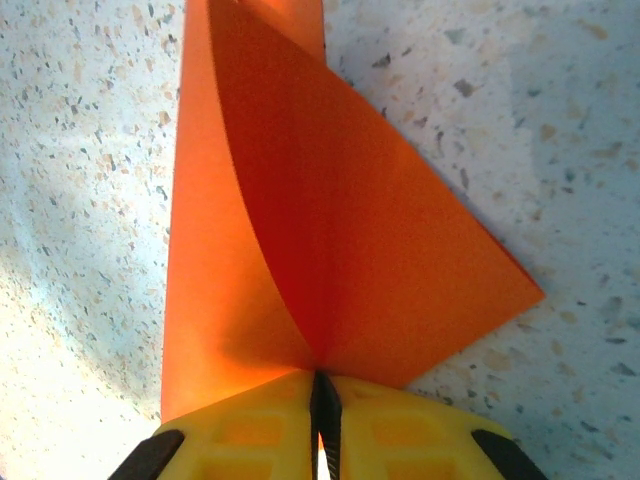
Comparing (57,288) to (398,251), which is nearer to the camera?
(398,251)

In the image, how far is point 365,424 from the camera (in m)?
0.065

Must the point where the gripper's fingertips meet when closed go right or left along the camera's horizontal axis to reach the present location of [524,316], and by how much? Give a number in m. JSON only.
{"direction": "right", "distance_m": 0.031}

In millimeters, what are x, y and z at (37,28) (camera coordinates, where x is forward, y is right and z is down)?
(112, -82, -62)

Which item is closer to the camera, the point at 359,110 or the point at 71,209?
the point at 359,110

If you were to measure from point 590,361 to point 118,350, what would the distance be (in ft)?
0.479

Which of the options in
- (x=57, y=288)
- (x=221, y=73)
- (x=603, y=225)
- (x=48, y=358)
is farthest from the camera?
(x=48, y=358)

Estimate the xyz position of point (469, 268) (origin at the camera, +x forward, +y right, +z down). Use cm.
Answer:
(6.4, 2.4, 0.4)

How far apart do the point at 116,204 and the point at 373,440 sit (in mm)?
99

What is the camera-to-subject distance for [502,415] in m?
0.070

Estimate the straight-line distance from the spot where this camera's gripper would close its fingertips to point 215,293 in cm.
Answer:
3.5

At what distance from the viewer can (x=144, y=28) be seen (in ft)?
0.293

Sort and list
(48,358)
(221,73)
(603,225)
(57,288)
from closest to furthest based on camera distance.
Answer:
(603,225), (221,73), (57,288), (48,358)

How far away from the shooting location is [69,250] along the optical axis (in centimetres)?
14.2

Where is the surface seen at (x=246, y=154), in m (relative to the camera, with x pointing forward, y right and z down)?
(0.077, -0.015, -0.018)

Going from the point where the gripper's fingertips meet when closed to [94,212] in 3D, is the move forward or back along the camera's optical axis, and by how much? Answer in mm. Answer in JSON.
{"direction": "forward", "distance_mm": 32}

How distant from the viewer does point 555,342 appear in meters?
0.061

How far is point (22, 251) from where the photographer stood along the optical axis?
0.166 meters

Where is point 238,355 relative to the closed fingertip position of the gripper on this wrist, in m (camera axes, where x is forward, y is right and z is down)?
(0.005, -0.022, -0.007)

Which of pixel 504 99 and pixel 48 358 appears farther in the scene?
pixel 48 358

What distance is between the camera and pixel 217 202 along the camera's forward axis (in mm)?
86

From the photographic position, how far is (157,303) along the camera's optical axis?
120mm

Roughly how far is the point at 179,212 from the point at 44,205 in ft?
0.267

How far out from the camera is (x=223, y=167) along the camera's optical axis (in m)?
0.082

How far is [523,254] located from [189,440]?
59 mm

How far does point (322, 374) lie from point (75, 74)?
106 millimetres

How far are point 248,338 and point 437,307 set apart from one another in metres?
0.047
